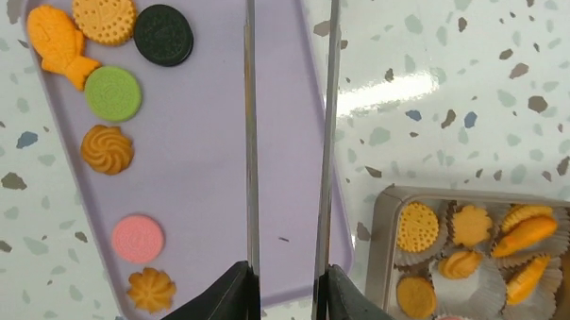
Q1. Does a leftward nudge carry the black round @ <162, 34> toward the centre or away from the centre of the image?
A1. away from the centre

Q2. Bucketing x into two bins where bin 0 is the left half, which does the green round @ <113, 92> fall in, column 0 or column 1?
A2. column 0

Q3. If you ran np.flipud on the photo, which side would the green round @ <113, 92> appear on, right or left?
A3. left

